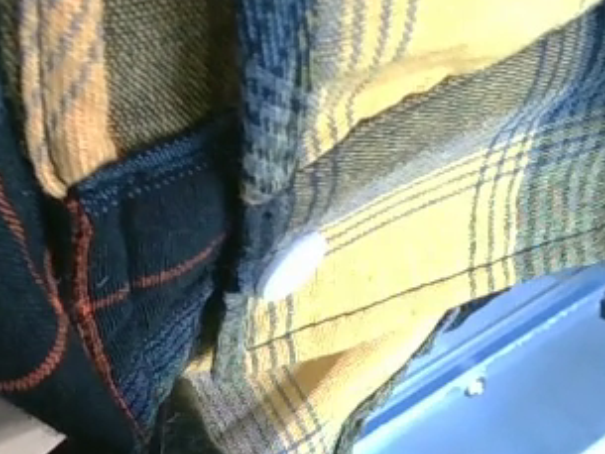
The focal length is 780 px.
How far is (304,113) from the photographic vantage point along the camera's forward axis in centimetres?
8.5

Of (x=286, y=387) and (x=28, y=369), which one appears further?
(x=286, y=387)

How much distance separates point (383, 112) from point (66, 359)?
52 mm

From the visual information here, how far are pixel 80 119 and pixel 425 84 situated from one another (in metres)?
0.05

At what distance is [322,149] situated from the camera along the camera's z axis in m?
0.10

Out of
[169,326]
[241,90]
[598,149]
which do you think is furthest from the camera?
[598,149]

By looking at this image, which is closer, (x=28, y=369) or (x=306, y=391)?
(x=28, y=369)

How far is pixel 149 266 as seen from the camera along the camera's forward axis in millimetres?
92

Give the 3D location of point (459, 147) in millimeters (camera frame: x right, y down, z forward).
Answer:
(23, -12, 123)

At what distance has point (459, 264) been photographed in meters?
0.14

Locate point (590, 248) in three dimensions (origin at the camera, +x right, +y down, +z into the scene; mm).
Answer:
(54, 5, 157)

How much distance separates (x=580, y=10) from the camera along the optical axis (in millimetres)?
111

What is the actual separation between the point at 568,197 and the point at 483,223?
1.7 centimetres

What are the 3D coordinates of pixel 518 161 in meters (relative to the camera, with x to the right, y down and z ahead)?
(0.034, -0.010, 0.134)

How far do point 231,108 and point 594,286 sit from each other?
293mm

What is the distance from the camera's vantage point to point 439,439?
359mm

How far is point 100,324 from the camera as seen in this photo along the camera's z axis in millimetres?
92

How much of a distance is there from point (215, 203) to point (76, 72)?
2.6 centimetres

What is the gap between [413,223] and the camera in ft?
0.43

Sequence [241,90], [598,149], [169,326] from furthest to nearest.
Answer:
[598,149]
[169,326]
[241,90]

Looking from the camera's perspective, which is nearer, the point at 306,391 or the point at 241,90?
the point at 241,90

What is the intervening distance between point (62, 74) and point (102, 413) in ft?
0.16

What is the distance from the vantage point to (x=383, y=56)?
0.09m
